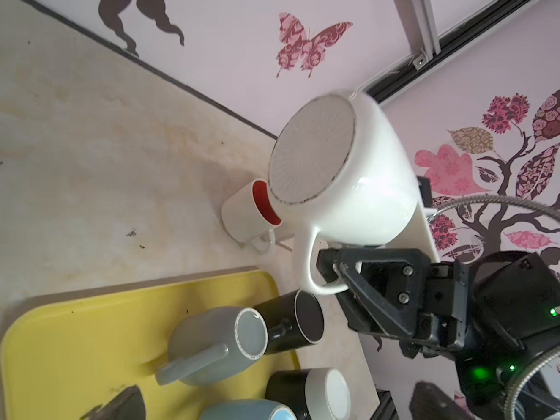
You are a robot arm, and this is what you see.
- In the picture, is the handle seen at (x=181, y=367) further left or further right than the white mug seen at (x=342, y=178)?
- Left
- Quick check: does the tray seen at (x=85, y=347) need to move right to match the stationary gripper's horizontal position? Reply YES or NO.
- YES
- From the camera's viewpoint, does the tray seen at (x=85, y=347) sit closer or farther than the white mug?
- Farther
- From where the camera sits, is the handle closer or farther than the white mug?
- Farther
